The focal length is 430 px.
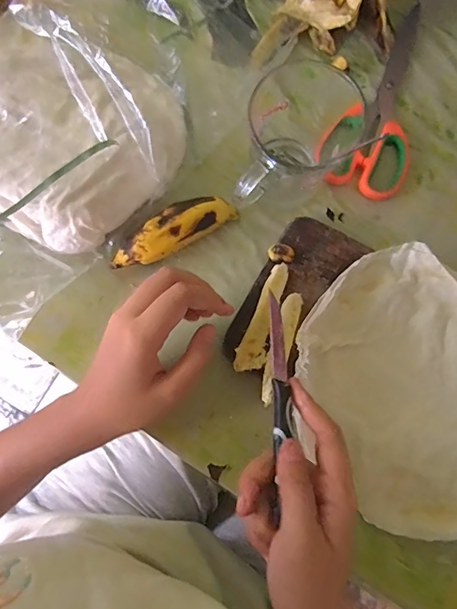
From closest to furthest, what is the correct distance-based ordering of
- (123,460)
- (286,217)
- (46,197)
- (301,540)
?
(301,540)
(46,197)
(286,217)
(123,460)

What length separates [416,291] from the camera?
0.352m

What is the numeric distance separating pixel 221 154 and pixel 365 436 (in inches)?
10.12

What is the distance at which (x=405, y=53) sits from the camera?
0.404m

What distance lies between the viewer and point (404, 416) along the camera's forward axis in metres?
0.332

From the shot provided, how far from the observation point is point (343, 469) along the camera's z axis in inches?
10.32

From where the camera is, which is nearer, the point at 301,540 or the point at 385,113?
the point at 301,540

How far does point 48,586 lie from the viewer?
225mm

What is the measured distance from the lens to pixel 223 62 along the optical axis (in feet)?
1.282

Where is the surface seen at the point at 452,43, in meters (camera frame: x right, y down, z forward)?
(0.207, -0.243, 0.415)

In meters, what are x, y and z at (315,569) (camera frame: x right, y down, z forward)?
(0.047, 0.145, 0.239)

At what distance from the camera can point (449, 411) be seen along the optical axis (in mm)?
333

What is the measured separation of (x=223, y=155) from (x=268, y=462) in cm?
25.1

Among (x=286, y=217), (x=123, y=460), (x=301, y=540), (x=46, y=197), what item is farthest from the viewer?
(x=123, y=460)

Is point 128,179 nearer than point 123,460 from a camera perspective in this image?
Yes

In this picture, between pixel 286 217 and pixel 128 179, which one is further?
pixel 286 217

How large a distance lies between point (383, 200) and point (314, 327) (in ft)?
0.456

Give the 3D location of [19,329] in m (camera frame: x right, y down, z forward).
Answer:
(-0.163, 0.020, 0.325)

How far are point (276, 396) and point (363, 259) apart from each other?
0.437ft

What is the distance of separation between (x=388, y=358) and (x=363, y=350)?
0.021 metres

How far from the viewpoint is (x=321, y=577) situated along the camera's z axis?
0.783 ft

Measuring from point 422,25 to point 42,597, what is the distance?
533 millimetres

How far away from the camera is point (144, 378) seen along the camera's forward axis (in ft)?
0.881
